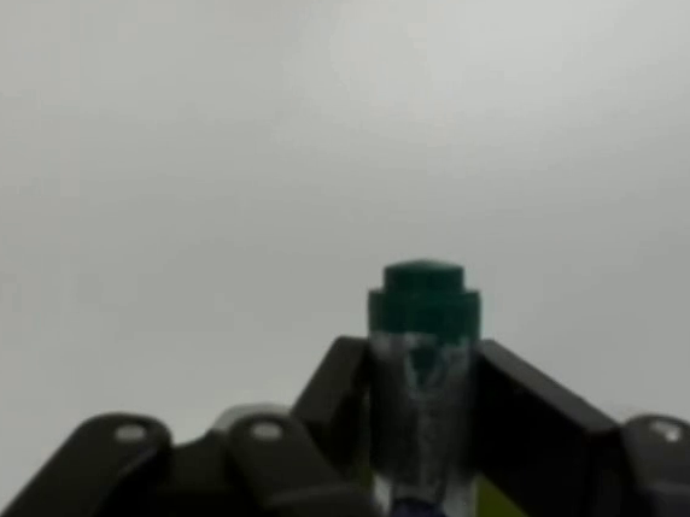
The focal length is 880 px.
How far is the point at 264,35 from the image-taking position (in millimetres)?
315

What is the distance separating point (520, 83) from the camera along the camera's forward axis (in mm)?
347

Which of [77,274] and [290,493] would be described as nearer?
[290,493]

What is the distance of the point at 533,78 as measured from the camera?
350 mm

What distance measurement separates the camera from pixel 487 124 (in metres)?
0.34

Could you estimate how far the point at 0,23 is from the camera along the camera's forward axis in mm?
282

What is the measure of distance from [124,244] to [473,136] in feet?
0.45

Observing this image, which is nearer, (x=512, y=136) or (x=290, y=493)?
(x=290, y=493)

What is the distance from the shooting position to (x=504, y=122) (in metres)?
0.34

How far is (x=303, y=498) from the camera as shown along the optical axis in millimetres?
104

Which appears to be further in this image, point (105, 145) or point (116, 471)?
point (105, 145)

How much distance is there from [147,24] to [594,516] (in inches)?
9.67

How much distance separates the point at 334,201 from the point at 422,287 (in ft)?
0.52

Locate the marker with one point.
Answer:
(422, 405)

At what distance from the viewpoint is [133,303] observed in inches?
10.76

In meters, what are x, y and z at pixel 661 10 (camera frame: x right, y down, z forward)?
(0.128, -0.102, 0.382)

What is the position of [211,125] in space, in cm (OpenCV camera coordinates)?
(-4.6, -4.5, 29.9)

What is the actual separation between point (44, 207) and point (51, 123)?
1.13 inches
